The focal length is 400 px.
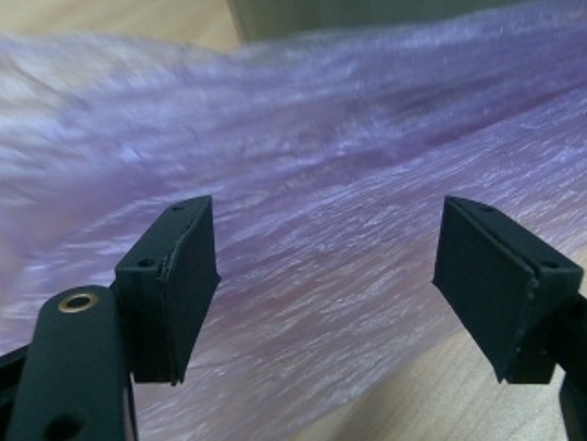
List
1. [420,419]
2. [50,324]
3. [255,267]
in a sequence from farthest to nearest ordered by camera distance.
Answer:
[255,267], [420,419], [50,324]

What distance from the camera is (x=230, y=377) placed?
0.126 metres

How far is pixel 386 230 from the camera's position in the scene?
0.141m

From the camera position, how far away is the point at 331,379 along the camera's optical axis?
0.123 metres

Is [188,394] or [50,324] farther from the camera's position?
[188,394]

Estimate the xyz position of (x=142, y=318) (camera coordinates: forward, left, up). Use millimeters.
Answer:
(73, 28, -18)

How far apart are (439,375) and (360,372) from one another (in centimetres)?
2.4

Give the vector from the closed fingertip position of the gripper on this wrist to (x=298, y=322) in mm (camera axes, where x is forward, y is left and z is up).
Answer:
(20, 9, -27)

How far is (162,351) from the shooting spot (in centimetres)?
7.4

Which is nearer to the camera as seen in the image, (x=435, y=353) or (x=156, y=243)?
(x=156, y=243)

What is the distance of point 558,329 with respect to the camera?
6.6cm

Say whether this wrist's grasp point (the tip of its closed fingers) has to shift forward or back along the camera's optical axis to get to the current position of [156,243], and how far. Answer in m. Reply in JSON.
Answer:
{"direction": "back", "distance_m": 0.034}

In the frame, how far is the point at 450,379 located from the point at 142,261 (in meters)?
0.097

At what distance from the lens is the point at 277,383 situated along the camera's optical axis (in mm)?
124

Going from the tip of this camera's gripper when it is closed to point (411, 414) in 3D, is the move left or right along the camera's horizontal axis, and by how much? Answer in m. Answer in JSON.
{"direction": "right", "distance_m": 0.024}

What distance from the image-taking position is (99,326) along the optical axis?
0.207 ft

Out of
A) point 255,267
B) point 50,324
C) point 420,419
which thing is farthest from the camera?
point 255,267

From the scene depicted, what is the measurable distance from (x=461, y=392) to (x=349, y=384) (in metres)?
0.033

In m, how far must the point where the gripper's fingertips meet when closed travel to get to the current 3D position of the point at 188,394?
0.065

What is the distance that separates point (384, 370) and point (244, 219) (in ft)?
0.228

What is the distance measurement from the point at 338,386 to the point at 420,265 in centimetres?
5.0

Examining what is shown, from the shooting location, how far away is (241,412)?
0.120 m

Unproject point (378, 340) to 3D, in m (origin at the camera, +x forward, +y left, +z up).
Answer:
(0.128, -0.027, -0.039)

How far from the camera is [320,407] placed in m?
0.119

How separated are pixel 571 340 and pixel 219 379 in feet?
0.322

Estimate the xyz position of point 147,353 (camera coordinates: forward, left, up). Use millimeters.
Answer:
(75, 27, -25)
